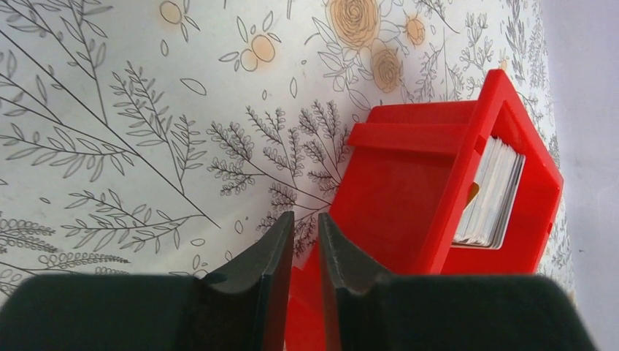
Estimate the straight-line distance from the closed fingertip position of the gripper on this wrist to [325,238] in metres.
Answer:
0.04

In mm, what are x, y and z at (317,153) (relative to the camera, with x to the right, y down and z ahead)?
(4, -15, 178)

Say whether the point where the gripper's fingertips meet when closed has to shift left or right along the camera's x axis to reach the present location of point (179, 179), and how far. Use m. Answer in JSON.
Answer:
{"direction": "left", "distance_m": 0.055}

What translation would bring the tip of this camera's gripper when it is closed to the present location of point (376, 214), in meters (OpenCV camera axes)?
(0.035, -0.001, 0.011)

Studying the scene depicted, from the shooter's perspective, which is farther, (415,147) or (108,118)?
(415,147)

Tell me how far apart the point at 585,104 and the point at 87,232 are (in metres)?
0.50

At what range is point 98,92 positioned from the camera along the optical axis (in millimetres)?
115

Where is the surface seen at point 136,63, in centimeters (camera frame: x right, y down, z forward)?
(-6.8, -4.5, 12.1)

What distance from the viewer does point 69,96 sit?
0.363 feet

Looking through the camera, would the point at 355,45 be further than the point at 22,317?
Yes

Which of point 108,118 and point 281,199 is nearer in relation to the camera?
point 108,118

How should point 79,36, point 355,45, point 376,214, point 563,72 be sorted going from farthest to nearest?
point 563,72, point 355,45, point 376,214, point 79,36

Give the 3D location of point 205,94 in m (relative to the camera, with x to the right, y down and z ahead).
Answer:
(-0.047, -0.037, 0.138)

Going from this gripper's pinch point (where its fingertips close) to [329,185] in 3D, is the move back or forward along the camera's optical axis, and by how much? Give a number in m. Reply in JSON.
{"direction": "forward", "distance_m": 0.037}

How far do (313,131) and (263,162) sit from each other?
35 millimetres

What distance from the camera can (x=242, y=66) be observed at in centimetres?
14.5

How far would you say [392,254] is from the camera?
144mm

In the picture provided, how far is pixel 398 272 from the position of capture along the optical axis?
0.14 metres

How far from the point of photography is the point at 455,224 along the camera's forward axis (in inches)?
4.97

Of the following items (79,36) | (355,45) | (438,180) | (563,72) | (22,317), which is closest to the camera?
(22,317)

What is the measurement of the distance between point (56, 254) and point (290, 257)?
8.7 centimetres

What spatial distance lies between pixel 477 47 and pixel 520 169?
136 millimetres

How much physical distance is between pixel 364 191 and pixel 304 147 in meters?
0.04

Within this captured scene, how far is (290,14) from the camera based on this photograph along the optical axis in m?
0.16

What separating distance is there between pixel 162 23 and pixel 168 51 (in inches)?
0.41

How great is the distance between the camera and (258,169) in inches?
6.23

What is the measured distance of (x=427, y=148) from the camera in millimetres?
146
